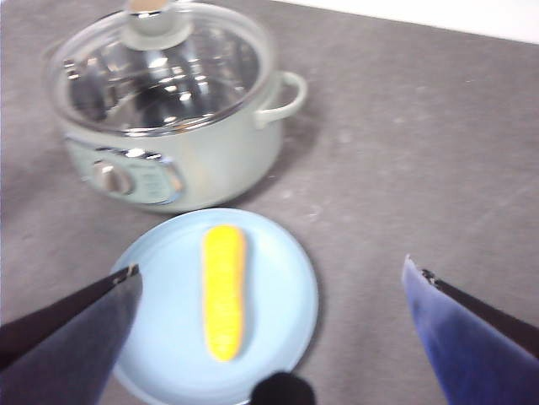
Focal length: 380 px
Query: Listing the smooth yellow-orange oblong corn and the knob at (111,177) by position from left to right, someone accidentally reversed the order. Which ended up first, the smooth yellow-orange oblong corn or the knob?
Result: the smooth yellow-orange oblong corn
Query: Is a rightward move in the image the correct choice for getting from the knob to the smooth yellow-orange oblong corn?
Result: yes
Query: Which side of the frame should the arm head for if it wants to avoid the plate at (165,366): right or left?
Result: right
